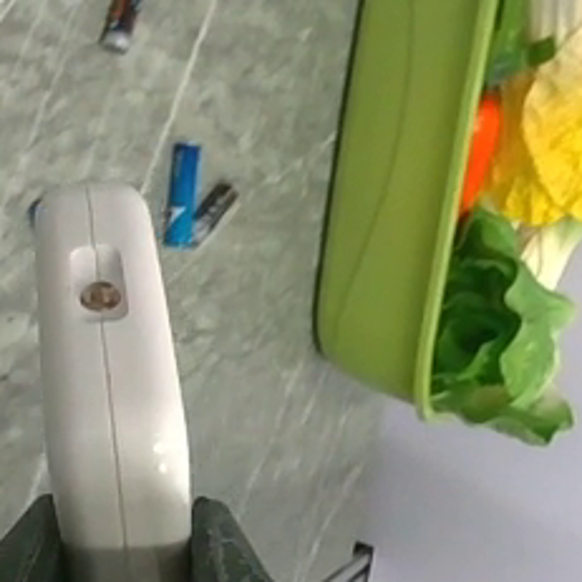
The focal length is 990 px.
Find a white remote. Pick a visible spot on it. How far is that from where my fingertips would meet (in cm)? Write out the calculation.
Where the fingertips would meet: at (138, 517), depth ≈ 14.9 cm
White remote: at (112, 381), depth ≈ 12.0 cm
Ahead = object depth - fingertip depth = 12.0 - 14.9 = -2.9 cm
Right of the fingertips ≈ -0.2 cm
Down from the fingertips ≈ -2.0 cm
Total distance = √(ahead² + right² + down²) = √((-2.9)² + (-0.2)² + (-2.0)²) = 3.5 cm
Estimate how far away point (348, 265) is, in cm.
57.3
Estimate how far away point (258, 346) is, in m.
0.539
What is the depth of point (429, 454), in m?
0.831
